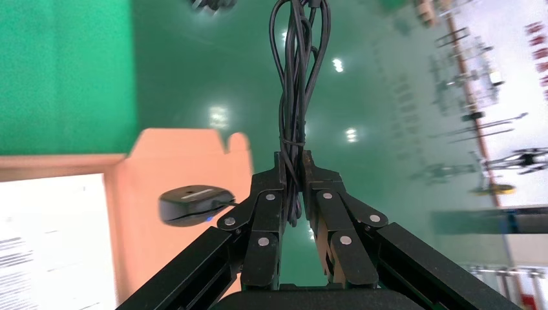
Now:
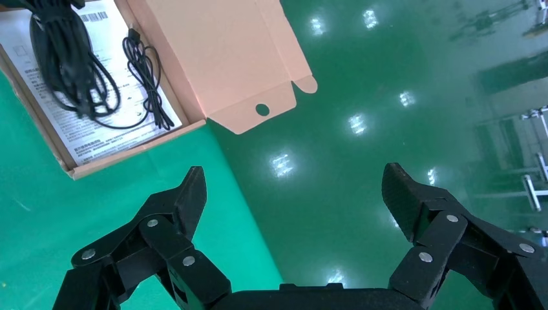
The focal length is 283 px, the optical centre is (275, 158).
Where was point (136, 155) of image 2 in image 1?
out of view
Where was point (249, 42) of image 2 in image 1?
hidden
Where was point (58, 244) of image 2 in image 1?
out of view
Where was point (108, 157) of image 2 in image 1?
out of view
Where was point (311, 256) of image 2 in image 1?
out of view
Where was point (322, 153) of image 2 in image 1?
out of view
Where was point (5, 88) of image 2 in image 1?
out of view
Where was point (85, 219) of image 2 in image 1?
out of view
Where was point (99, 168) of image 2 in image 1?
out of view
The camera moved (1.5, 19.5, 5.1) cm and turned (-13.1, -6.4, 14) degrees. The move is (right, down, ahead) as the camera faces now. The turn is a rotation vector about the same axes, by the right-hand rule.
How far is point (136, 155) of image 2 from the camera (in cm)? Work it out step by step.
In image 1: out of view, so can't triangulate
Estimated depth ≈ 39.5 cm
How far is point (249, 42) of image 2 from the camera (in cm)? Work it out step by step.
In image 1: hidden, so can't triangulate
Estimated depth ≈ 46.2 cm
